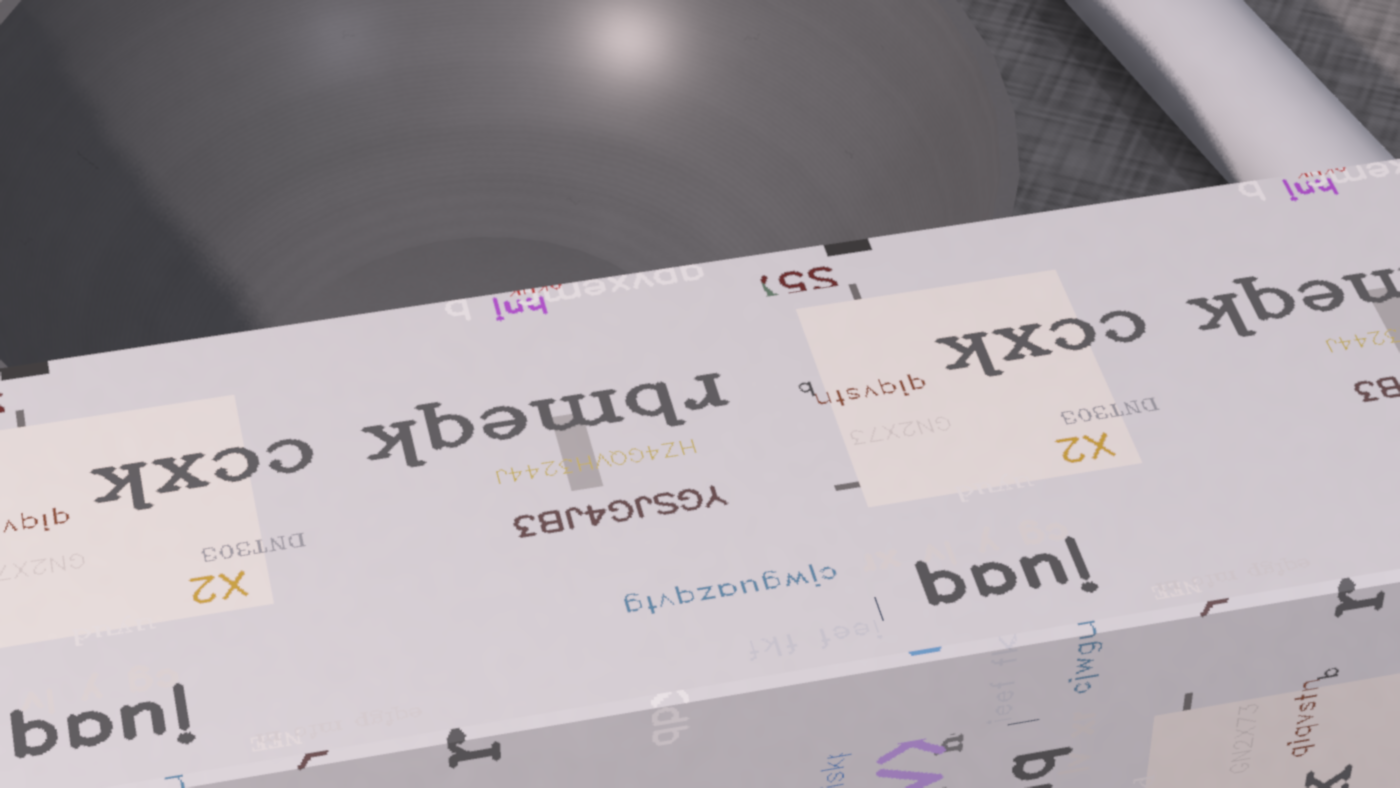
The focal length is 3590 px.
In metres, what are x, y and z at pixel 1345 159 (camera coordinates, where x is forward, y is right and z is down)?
(0.630, 0.113, -0.041)

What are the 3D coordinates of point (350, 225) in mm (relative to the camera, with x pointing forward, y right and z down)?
(648, -63, -30)

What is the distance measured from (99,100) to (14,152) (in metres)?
0.025

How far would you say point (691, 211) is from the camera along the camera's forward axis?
64.6 centimetres

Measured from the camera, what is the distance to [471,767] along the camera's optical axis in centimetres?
30.3

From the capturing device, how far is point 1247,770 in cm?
32.7

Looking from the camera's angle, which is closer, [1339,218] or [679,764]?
[679,764]

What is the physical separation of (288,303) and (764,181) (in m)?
0.087

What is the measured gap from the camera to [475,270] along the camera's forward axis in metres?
0.641

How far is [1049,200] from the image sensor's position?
661 millimetres

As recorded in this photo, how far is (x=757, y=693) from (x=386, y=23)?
1.211 ft

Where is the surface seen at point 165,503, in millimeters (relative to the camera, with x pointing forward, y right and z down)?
(320, -48, 10)

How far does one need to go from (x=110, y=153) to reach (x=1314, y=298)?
333mm

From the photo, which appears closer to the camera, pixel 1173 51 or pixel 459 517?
pixel 459 517

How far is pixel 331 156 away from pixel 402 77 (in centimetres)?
2.0

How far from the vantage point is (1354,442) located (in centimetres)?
32.5

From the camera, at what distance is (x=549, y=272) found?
64.1cm

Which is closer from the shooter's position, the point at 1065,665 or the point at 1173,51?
the point at 1065,665

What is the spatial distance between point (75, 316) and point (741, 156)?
0.123 m

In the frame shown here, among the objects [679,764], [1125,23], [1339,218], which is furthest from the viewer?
[1125,23]

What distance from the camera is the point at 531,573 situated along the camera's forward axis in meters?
0.313

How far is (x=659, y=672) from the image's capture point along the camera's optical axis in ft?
1.000

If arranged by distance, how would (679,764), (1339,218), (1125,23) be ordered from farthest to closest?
(1125,23)
(1339,218)
(679,764)
